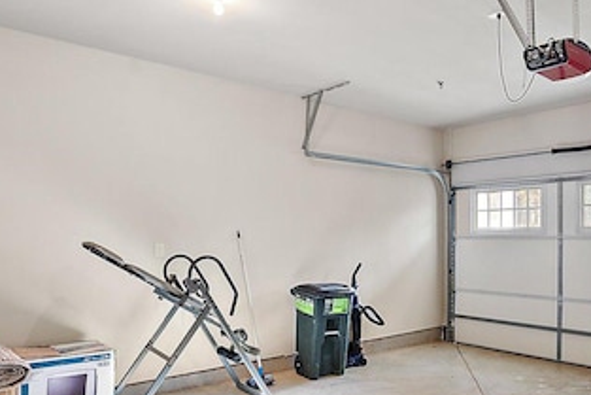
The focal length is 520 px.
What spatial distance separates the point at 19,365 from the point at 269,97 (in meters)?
3.25

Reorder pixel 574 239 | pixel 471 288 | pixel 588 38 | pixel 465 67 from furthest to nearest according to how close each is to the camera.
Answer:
pixel 471 288
pixel 574 239
pixel 465 67
pixel 588 38

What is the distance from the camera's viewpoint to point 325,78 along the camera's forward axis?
4.96 m

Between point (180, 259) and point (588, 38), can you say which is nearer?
point (588, 38)

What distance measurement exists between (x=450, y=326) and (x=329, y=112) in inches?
125

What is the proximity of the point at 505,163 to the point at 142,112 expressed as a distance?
4004 millimetres

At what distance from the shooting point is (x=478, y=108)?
19.0 feet

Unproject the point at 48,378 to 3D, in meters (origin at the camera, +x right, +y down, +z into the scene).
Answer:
(-1.58, 1.20, 3.59)

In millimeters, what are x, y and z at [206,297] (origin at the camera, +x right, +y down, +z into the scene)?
(-620, 748, 3908)

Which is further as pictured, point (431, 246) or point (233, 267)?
point (431, 246)

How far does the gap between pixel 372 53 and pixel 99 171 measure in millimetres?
2361

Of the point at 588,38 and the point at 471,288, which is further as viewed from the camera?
the point at 471,288

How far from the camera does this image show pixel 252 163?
524cm

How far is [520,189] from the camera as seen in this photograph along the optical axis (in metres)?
5.92

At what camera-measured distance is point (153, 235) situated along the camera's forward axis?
4666mm

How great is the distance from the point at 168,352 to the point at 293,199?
6.25 ft

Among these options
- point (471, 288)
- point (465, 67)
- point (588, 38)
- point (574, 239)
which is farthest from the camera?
point (471, 288)

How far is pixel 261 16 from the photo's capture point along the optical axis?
371 centimetres

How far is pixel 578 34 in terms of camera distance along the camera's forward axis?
356cm

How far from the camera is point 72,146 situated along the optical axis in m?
4.37

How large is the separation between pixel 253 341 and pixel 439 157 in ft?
11.5

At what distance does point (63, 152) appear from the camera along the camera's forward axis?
433cm

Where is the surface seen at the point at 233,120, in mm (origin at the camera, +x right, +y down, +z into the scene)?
(-538, -702, 5173)
